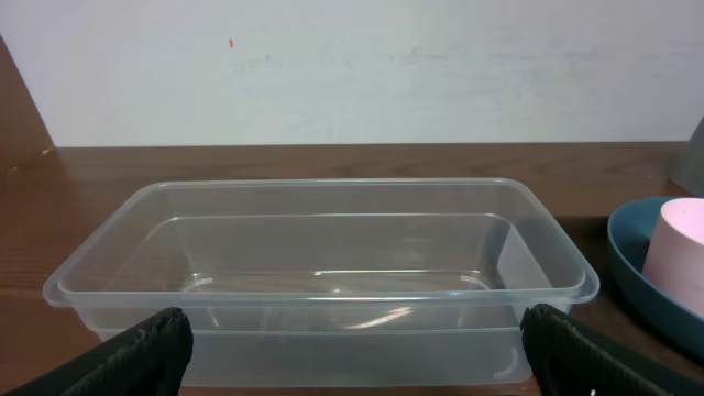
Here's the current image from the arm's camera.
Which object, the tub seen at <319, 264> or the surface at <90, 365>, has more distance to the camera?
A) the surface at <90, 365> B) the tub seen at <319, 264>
B)
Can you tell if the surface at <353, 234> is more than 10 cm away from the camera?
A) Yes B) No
A)
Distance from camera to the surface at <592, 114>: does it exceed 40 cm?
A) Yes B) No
A)
